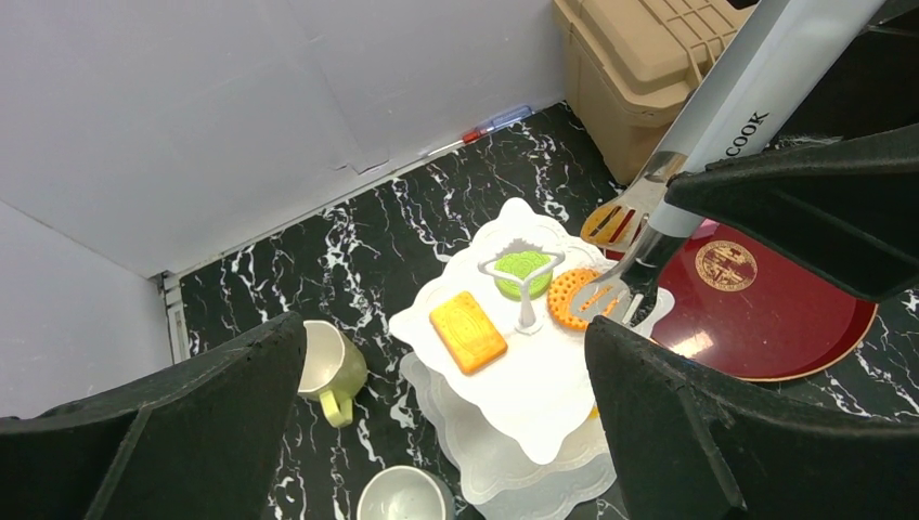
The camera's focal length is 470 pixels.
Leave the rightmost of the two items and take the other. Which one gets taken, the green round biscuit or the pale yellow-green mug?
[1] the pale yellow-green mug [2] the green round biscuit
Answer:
1
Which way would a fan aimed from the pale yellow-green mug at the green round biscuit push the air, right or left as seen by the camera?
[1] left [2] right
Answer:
2
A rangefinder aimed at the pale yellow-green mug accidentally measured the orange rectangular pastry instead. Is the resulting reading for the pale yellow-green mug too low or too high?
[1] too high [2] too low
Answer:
2
